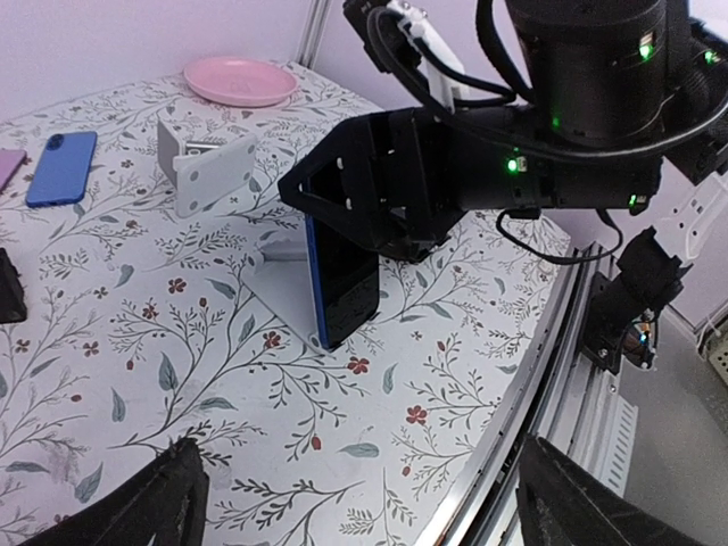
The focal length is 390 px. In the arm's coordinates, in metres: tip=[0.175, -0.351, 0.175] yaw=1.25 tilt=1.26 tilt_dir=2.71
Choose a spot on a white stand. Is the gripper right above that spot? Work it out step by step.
White stand: at (206, 171)
Where the gripper would land: (276, 529)
Offset right in the picture ≈ -0.117 m
Offset up in the picture ≈ 0.283 m
Picture right, in the arm's axes = (cos(yaw), sin(yaw)) = (cos(1.25), sin(1.25)) = (0.315, 0.949)
Picture up, in the arm's axes = (-sin(yaw), cos(yaw)) = (-0.949, 0.315)
Move = offset right × picture right + offset up × picture up = -0.117 × (0.315, 0.949) + 0.283 × (-0.949, 0.315) = (-0.305, -0.022) m
New position = tip + move = (0.175, -0.351) + (-0.305, -0.022) = (-0.130, -0.373) m
Distance to move = √((-0.305)² + (-0.022)²) = 0.306 m
Lined up (within 0.02 m)? 0.306 ≥ 0.02, so no
